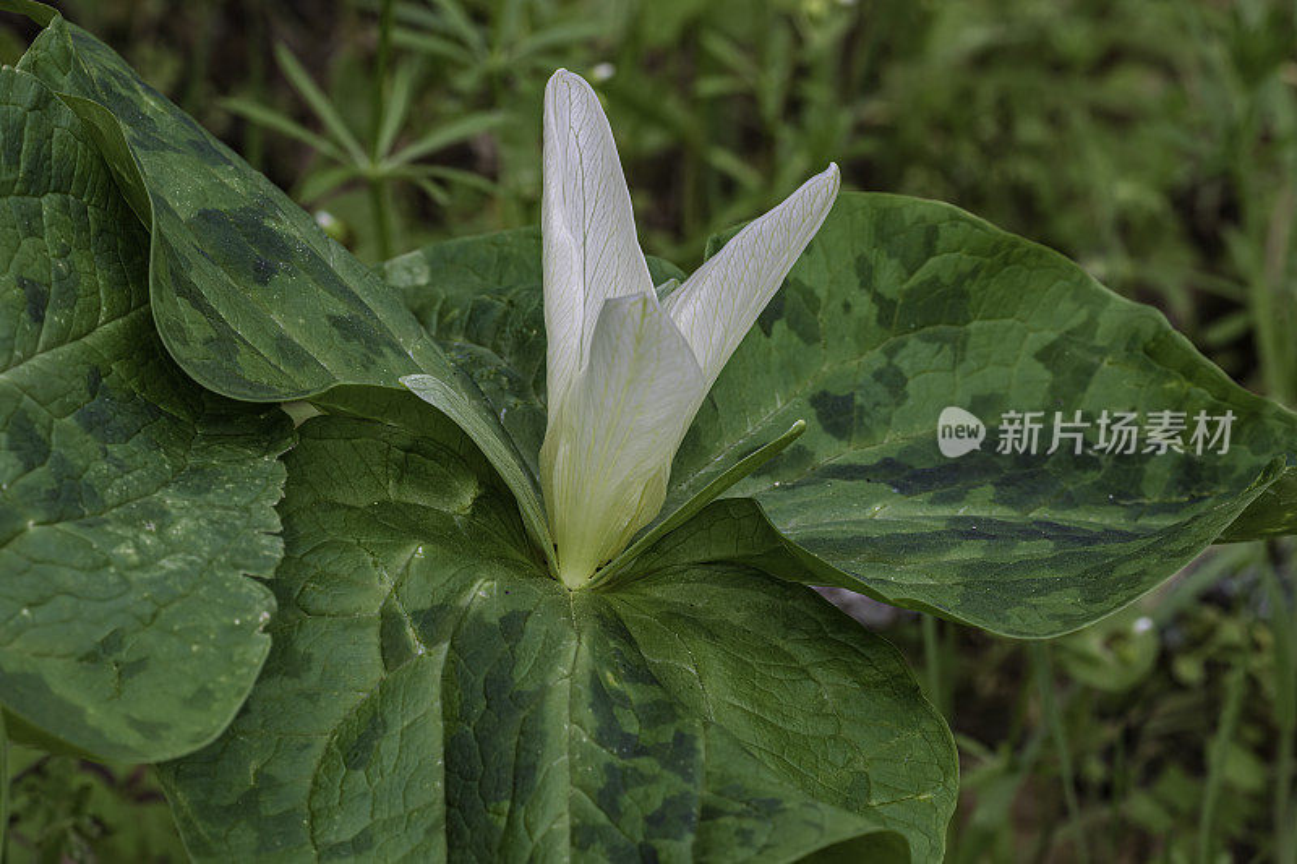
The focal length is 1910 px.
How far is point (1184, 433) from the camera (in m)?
0.284
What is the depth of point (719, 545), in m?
0.256
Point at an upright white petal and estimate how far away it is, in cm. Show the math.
Pixel: (581, 226)
Opposite edges: (552, 420), (581, 80)
Span in pixels = √((581 − 552)² + (420 − 80)²) = 341 px
Real span ≈ 4.5 cm
Depth = focal length × real span ÷ span in pixels = 1910 × 4.5 ÷ 341 = 25.2 cm
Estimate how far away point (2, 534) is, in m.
0.215
